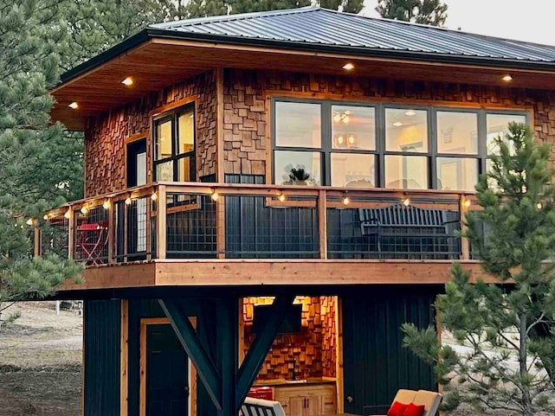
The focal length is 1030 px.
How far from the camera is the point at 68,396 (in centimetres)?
2305

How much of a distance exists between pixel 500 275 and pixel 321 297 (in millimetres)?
5219

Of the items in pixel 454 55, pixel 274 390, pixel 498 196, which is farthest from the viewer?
pixel 274 390

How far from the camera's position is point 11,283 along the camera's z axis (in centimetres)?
1050

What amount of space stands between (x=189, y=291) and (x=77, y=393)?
40.8 ft

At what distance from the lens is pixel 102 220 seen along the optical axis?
514 inches

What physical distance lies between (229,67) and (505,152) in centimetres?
394

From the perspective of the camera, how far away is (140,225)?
39.0 feet

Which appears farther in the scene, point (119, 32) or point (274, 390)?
point (119, 32)

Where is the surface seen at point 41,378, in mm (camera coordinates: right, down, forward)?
(-5640, 4076, 25086)

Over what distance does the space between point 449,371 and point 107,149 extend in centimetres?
835

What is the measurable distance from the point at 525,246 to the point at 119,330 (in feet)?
23.1

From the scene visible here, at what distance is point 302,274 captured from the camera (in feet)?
37.2

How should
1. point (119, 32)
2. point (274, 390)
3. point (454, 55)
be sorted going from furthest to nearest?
point (119, 32) → point (274, 390) → point (454, 55)

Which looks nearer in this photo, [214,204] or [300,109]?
[214,204]

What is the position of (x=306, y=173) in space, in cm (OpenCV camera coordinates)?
(39, -45, 1340)

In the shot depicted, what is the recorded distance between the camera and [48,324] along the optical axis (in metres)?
35.5

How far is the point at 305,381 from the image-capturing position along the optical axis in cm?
1543

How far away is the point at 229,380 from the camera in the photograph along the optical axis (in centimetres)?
1206

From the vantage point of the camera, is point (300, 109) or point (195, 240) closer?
point (195, 240)

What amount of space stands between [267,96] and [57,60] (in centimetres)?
320

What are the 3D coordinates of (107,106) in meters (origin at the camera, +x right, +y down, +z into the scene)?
(-2.74, -1.64, 16.63)

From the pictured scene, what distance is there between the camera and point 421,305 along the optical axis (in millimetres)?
16698
